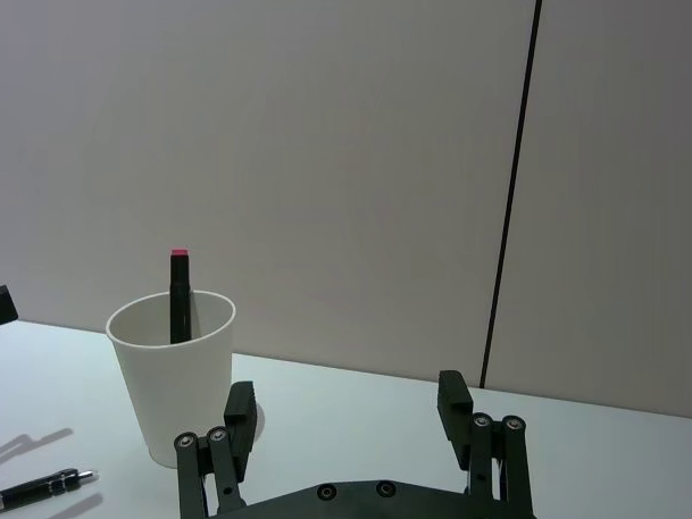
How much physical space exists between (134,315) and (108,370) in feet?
0.519

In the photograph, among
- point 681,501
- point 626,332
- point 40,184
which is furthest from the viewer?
point 40,184

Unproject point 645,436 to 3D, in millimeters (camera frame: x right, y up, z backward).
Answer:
(259, -153, -388)

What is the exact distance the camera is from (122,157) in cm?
44.1

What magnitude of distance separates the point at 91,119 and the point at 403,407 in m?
0.411

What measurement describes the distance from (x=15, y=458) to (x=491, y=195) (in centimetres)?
44.4

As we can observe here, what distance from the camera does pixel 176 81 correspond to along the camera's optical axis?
0.402 meters

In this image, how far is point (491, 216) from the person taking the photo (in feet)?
1.261

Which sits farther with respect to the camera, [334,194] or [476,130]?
[334,194]

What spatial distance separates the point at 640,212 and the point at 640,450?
19.8 cm

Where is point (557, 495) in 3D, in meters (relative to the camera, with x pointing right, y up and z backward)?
(0.157, -0.176, -0.332)

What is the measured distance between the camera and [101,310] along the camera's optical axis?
515 millimetres

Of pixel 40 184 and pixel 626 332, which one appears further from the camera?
pixel 40 184

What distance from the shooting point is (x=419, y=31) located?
1.137 ft

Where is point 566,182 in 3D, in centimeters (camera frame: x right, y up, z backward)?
(17.7, 6.2, -36.1)

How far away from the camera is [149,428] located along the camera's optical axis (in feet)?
1.041

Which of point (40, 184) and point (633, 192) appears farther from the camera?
point (40, 184)

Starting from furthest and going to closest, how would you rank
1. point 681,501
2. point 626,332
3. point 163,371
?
point 626,332 → point 681,501 → point 163,371

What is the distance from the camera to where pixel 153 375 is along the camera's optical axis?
0.942ft

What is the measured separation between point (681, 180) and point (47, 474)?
1.760 ft

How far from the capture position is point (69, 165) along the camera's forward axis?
0.456 m

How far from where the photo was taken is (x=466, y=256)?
40.1 centimetres

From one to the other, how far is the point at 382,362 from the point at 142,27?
38.6 centimetres
